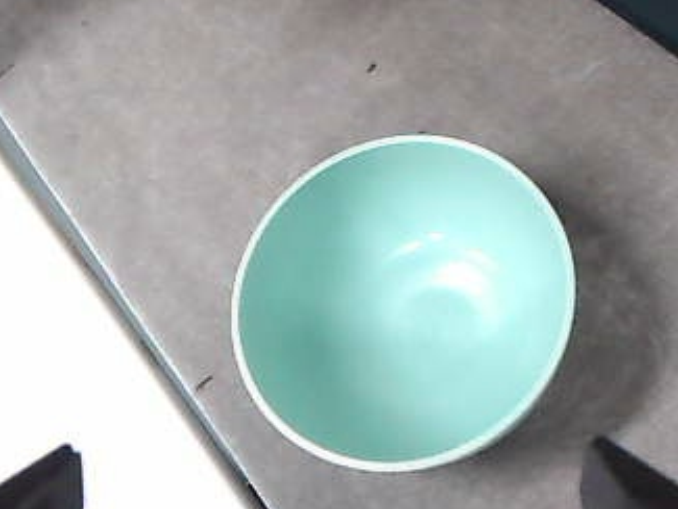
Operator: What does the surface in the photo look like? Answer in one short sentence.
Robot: It is a flat, mottled grey-brown surface with a straight edge.
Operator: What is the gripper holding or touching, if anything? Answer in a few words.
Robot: Nothing; it is open.
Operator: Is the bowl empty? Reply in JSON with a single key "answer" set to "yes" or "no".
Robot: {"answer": "yes"}
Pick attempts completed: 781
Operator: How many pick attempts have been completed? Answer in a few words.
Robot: 781 pick attempts
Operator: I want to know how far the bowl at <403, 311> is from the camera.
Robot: Approximately 14.7 inches
